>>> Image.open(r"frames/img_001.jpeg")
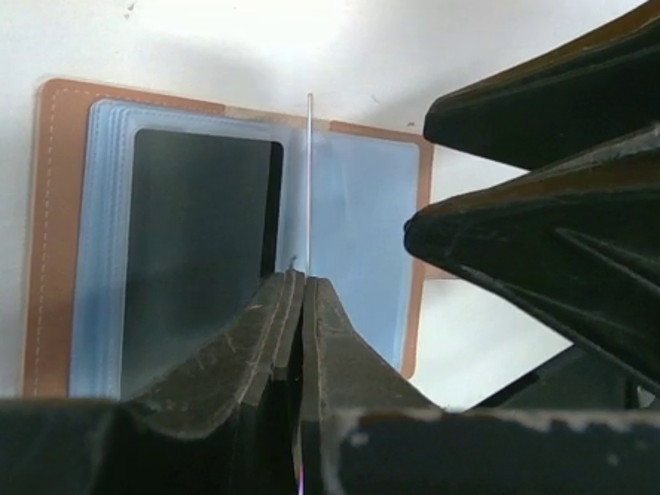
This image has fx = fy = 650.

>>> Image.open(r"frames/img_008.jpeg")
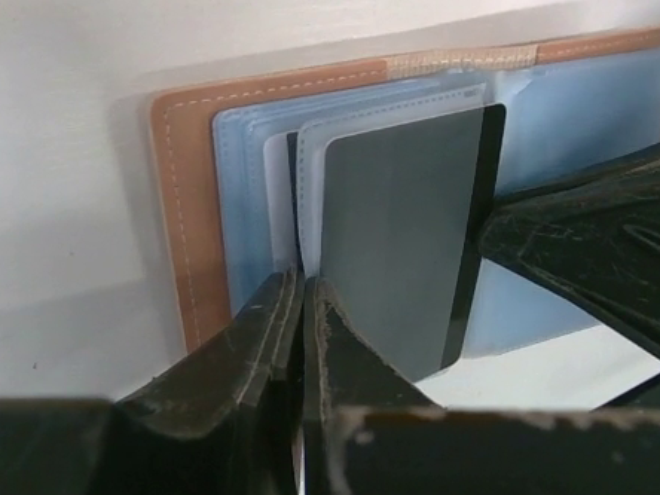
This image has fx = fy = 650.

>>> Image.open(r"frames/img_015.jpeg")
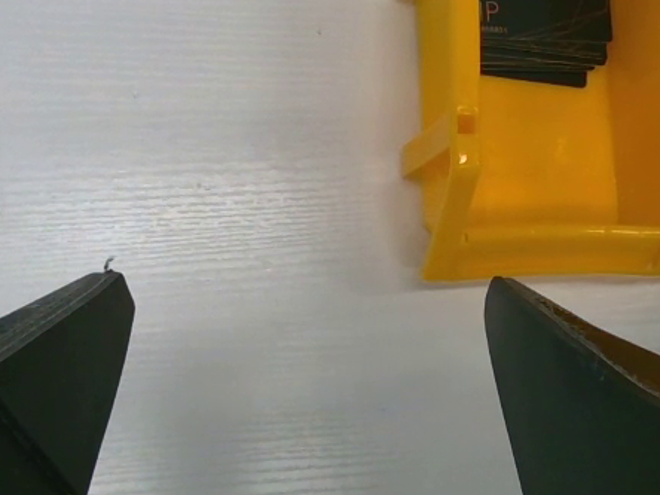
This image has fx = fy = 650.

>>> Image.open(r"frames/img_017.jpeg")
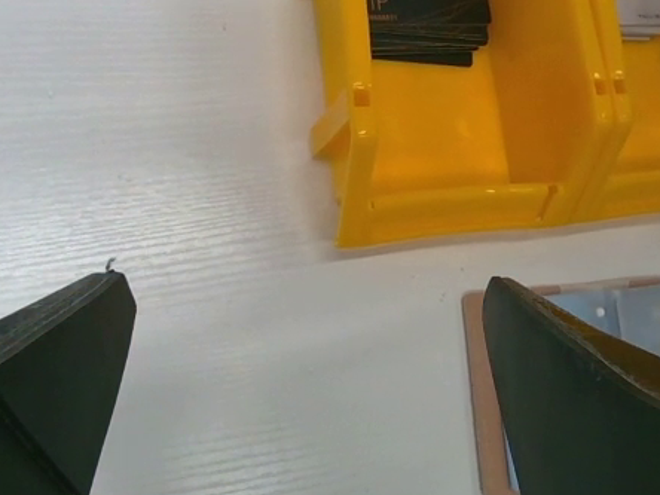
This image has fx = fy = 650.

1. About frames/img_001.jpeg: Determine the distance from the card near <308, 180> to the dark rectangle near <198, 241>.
0.05 m
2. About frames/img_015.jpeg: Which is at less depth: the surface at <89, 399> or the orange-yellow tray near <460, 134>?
the surface at <89, 399>
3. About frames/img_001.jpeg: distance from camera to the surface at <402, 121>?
0.26 m
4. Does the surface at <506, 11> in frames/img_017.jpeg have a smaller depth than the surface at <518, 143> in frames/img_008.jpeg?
no
